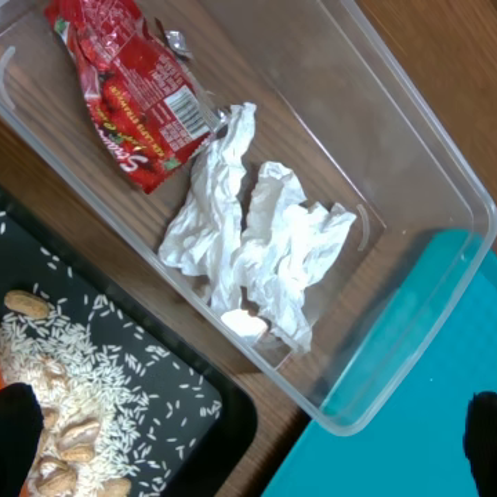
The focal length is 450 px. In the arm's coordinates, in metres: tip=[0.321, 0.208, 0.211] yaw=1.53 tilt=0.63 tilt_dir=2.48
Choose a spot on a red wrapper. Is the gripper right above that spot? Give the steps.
Red wrapper: at (140, 95)
Going straight down, the gripper lands at: (122, 313)
Error right in the image ≈ 0.005 m
Error up in the image ≈ 0.138 m
Image right, in the arm's axes = (cos(yaw), sin(yaw)) = (cos(1.53), sin(1.53)) = (0.041, 0.999)
Image up, in the arm's axes = (-sin(yaw), cos(yaw)) = (-0.999, 0.041)
Move = error right × image right + error up × image up = 0.005 × (0.041, 0.999) + 0.138 × (-0.999, 0.041) = (-0.138, 0.011) m
Target = tip + move = (0.321, 0.208) + (-0.138, 0.011) = (0.183, 0.219) m
Length of the move = √((-0.138)² + 0.011²) = 0.138 m
Lined up (within 0.02 m)? 0.138 ≥ 0.02, so no
